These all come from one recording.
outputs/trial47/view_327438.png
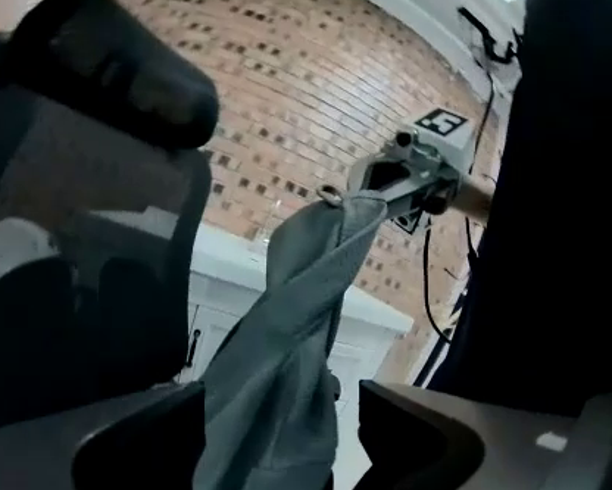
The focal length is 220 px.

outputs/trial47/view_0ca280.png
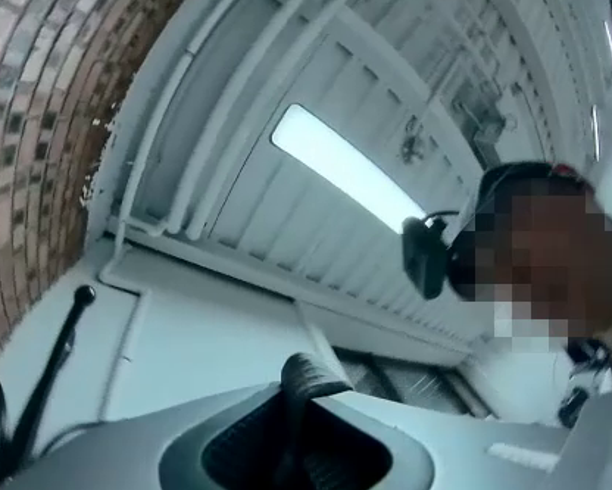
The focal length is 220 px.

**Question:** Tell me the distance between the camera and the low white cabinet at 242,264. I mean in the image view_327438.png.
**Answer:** 541 mm

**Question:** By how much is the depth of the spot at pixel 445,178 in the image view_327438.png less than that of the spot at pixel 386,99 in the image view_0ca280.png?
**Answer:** 1198 mm

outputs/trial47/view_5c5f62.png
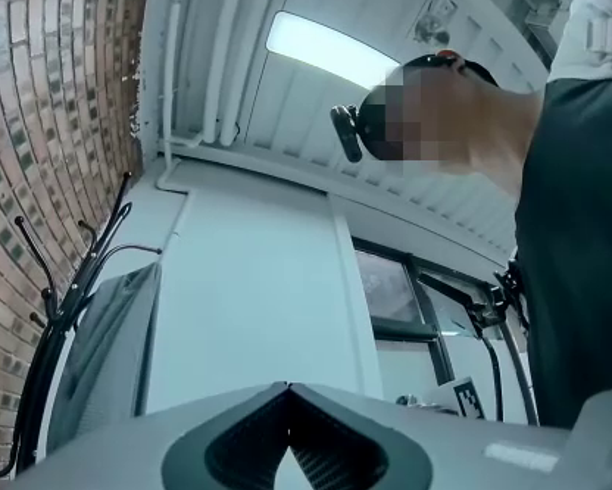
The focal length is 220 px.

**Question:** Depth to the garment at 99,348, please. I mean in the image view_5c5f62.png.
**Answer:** 240 mm

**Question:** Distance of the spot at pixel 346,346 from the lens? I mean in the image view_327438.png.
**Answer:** 769 mm

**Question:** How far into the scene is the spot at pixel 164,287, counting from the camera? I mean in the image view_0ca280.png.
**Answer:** 959 mm

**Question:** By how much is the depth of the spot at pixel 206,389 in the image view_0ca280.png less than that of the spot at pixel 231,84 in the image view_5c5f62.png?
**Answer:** 485 mm

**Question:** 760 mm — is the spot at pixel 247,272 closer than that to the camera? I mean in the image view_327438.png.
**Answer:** yes

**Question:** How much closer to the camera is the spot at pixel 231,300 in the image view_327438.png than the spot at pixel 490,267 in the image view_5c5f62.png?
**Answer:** 2008 mm

